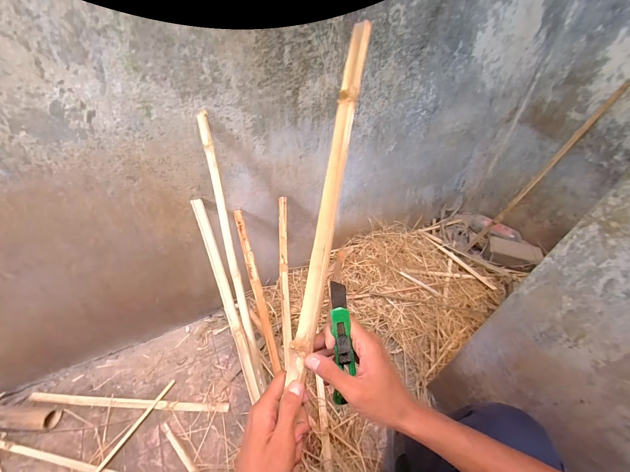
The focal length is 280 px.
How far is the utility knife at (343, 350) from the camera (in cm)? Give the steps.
Edges: (342, 284), (346, 403)
Real size across the line of sight ≈ 14.4 cm
Apparent size = sqrt((346 - 342)^2 + (403 - 284)^2) = 119 px
Depth = focal length * real size / apparent size = 280 * 14.4 / 119 = 33.9 cm
